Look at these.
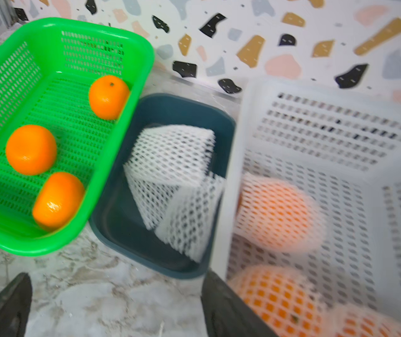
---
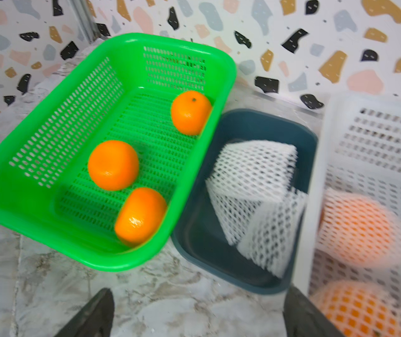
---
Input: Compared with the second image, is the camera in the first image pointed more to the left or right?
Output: right
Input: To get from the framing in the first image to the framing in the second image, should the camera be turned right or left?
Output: left
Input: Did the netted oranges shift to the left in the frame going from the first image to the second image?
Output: no
